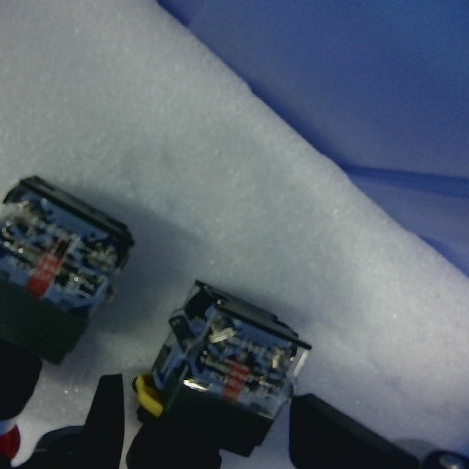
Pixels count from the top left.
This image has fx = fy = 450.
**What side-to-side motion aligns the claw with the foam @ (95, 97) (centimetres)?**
Measured left/right from the fingertips, the foam @ (95, 97) sits 3.6 centimetres to the left.

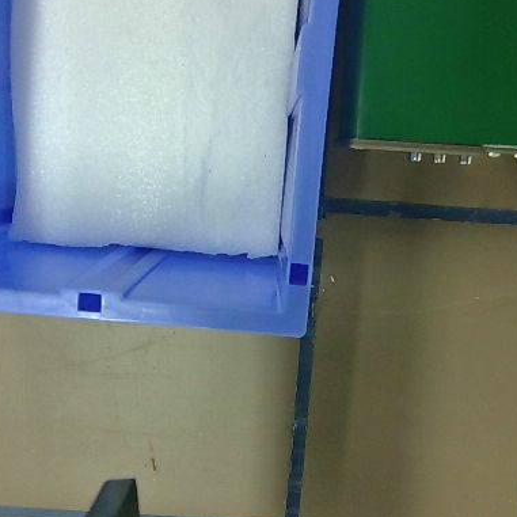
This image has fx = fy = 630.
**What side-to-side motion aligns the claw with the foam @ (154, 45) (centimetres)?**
Measured left/right from the fingertips, the foam @ (154, 45) sits 8.7 centimetres to the left.

